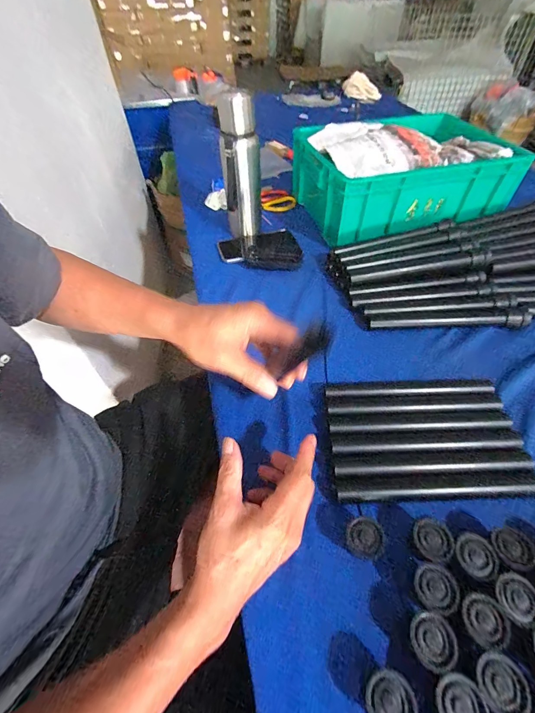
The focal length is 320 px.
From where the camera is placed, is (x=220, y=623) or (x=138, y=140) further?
(x=138, y=140)

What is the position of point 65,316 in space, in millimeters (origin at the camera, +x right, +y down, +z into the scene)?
(-236, -48, 371)

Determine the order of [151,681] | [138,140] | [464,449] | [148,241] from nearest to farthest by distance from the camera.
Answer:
[151,681]
[464,449]
[148,241]
[138,140]

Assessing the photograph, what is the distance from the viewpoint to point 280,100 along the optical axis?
52.87 inches

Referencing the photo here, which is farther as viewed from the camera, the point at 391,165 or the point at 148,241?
the point at 148,241

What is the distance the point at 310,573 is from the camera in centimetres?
31.1

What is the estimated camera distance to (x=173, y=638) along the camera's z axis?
0.792 ft

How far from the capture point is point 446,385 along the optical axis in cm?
42.0

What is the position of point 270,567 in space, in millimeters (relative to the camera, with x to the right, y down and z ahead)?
(3, 178, 270)

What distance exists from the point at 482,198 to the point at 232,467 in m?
0.741

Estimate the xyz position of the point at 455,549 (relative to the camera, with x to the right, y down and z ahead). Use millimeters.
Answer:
(172, 176, 289)

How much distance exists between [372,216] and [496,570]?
563 millimetres

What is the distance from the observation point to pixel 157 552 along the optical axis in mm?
410

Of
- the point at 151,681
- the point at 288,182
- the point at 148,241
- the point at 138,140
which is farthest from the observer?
the point at 138,140

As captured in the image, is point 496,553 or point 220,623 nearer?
point 220,623

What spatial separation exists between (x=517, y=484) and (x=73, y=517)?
1.542ft

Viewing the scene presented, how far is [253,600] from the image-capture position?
30.2 centimetres

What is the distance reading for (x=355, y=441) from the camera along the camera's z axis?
372 mm

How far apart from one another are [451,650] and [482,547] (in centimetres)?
8.7

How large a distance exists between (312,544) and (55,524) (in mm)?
254

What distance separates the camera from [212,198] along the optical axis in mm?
761

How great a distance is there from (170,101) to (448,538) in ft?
6.035

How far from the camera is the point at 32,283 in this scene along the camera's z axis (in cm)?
30.3
